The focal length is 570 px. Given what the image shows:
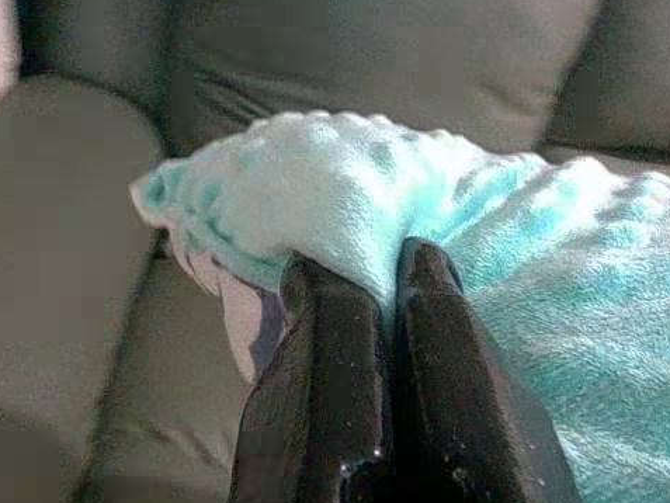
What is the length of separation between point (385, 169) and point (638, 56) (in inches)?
33.57

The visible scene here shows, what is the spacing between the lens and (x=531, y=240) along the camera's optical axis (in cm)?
12.7

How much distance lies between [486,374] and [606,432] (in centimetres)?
3.0

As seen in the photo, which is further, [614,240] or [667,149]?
[667,149]

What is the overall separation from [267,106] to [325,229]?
0.59 metres

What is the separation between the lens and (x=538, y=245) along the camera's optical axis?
127 mm

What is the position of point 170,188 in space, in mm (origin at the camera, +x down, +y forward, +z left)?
(-17, 152, 44)

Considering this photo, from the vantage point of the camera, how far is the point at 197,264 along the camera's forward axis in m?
0.14

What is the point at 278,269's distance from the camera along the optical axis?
0.350ft

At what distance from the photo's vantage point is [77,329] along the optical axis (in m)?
0.45

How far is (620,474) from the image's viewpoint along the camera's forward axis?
76mm

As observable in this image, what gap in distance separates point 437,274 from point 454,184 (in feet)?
0.18

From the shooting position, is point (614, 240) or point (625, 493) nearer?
point (625, 493)

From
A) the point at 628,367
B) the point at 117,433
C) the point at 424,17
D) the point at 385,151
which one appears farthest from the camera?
the point at 424,17

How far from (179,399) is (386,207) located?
1.534 ft

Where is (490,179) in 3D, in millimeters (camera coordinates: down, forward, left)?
(-18, 141, -39)

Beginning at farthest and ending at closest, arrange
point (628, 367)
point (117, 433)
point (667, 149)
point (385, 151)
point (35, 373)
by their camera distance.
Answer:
point (667, 149) → point (117, 433) → point (35, 373) → point (385, 151) → point (628, 367)

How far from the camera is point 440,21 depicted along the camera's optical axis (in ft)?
2.10

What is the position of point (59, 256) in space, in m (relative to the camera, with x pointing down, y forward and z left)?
(0.004, 0.469, 0.226)

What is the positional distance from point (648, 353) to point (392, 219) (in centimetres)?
4.6

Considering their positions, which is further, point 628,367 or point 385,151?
point 385,151

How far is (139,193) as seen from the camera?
164 millimetres

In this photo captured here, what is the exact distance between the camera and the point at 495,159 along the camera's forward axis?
0.498ft
